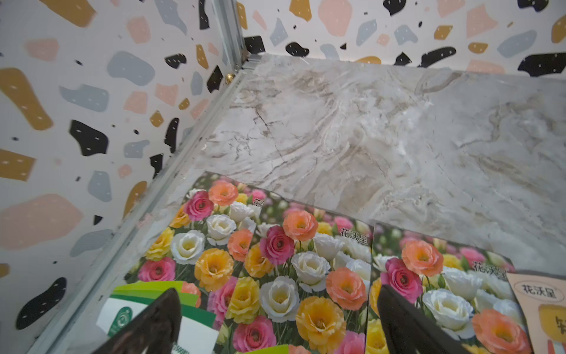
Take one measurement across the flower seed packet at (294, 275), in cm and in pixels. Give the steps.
Physical size ≈ 11.8 cm
Opposite edges: (241, 271), (369, 281)
Apparent size = √((369 - 241)² + (281 - 271)²) = 128 px
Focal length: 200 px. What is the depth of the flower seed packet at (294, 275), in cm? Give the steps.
Distance from the camera = focal length · physical size / apparent size = 200 · 11.8 / 128 = 18.4 cm
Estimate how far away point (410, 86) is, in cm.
33.0
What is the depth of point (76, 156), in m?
0.227
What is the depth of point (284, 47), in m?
0.404
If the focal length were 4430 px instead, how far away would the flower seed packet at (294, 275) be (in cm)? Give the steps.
Distance from the camera = focal length · physical size / apparent size = 4430 · 11.8 / 128 = 408.4 cm
